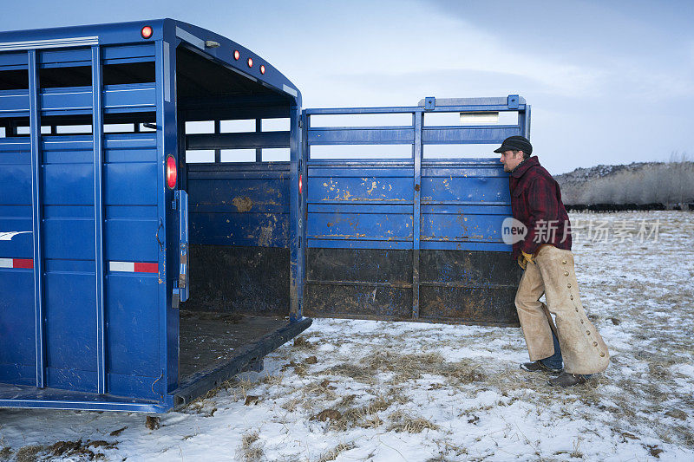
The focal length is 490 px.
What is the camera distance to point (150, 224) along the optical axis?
329 cm

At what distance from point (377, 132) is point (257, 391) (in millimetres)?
3300

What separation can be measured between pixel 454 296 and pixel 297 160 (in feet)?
8.23

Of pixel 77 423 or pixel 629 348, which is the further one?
pixel 629 348

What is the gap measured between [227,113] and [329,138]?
4.34 feet

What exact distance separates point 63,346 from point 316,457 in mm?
1995

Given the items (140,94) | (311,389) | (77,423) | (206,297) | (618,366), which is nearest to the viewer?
(140,94)

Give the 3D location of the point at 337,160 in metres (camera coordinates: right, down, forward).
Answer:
(-0.13, -0.88, 6.09)

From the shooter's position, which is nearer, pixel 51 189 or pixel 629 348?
pixel 51 189

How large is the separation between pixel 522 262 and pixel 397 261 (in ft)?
5.08

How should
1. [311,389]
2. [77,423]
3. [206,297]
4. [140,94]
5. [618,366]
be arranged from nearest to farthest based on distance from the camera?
[140,94]
[77,423]
[311,389]
[618,366]
[206,297]

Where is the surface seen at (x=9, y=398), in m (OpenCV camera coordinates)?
(-2.38, 1.18, 3.43)

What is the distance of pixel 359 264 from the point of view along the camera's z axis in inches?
241

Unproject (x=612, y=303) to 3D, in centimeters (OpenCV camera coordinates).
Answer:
(465, 128, 851)

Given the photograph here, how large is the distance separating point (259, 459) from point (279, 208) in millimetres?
3241

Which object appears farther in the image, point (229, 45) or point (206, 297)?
point (206, 297)

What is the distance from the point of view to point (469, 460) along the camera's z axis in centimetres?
333

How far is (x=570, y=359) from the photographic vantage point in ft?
15.4

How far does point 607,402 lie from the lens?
435 centimetres

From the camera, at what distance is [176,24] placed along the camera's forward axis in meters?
3.30

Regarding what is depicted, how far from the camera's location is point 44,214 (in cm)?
349

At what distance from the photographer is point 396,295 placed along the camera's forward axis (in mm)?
6094

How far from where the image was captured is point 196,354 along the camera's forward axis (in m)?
4.55
